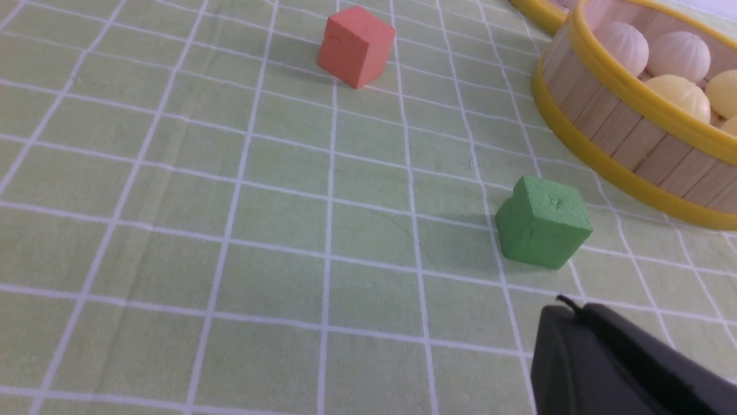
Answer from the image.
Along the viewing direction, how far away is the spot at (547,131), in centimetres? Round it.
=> Its depth is about 39 centimetres.
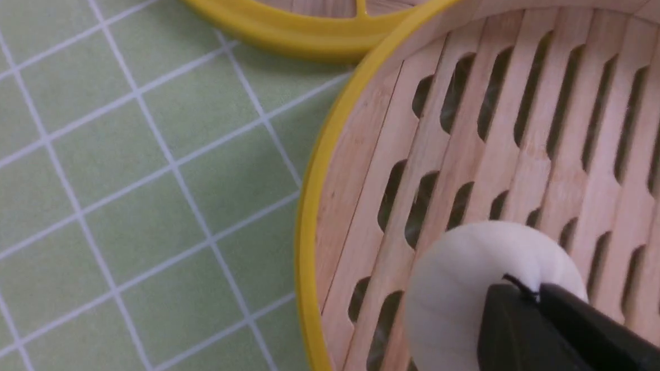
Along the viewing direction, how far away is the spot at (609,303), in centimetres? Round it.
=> Its depth is about 20 centimetres.
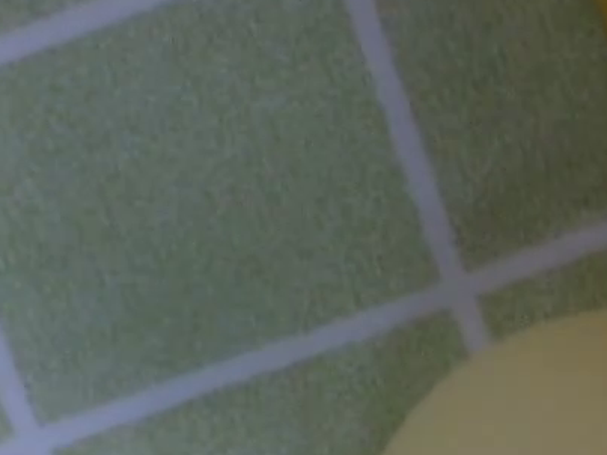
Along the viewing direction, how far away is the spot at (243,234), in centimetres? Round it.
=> Its depth is about 14 centimetres.
